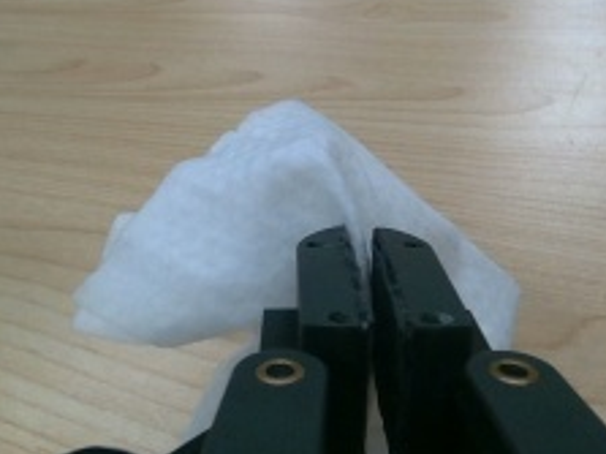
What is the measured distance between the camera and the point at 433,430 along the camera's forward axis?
0.243 ft

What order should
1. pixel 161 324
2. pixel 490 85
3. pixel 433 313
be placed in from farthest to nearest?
pixel 490 85
pixel 161 324
pixel 433 313

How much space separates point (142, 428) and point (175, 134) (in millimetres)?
122

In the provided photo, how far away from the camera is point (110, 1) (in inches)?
12.74

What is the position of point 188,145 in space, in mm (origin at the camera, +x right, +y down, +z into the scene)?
(-44, -32, 231)

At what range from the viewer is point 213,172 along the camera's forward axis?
11.3 cm

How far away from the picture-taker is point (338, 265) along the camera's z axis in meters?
0.090

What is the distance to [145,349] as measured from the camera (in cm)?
17.1

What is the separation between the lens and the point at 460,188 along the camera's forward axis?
19.7cm

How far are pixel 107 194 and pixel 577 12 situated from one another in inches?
8.38

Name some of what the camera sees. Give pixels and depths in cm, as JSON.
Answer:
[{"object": "white wipe", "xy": [281, 235], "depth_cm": 10.7}]

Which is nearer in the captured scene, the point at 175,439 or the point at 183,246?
the point at 183,246

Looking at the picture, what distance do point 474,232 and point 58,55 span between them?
0.221 meters

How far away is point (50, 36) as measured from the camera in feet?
1.002

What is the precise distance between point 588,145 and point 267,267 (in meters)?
0.145

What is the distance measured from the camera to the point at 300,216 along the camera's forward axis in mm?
104

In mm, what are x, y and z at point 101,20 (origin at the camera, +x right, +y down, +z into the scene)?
(-105, -107, 310)
